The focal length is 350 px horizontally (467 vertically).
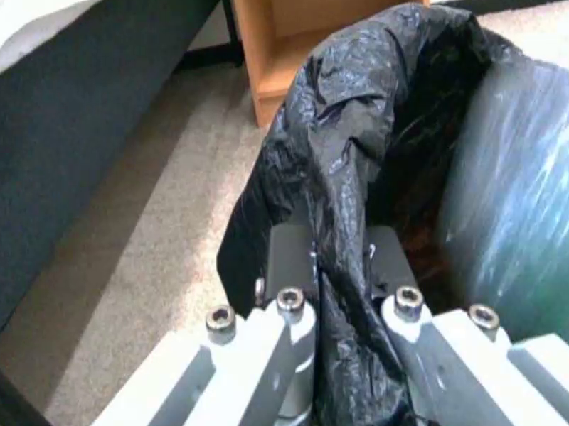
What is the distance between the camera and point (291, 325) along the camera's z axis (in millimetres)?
91

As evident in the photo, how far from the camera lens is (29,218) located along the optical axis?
0.341 meters

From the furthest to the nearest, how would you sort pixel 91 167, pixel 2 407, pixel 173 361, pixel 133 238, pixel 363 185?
pixel 133 238 > pixel 91 167 > pixel 2 407 > pixel 363 185 > pixel 173 361

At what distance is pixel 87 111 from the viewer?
1.385ft

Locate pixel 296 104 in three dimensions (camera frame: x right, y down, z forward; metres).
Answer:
(0.004, -0.030, 0.129)

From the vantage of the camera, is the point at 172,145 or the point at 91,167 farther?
the point at 172,145

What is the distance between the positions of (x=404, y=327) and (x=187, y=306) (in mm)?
510

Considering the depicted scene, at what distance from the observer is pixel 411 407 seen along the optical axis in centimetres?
8.6

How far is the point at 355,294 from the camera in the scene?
3.67 inches

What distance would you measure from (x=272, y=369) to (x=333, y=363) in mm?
22

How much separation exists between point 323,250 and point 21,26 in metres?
0.343

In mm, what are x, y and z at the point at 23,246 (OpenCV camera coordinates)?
(-247, 24, 335)

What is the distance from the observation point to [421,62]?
0.448 feet

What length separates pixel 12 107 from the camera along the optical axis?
0.327 m

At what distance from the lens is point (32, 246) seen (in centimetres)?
34.4

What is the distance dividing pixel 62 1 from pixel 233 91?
2.282ft

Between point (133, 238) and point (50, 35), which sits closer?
point (50, 35)

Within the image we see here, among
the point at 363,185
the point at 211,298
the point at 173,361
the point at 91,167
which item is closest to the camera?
the point at 173,361

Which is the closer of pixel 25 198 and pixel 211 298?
pixel 25 198

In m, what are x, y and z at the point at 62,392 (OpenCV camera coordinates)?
(-0.315, 0.191, 0.496)

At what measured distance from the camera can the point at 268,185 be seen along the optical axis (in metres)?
0.138

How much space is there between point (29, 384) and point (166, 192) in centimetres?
35.5

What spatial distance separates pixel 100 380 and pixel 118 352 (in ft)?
0.119
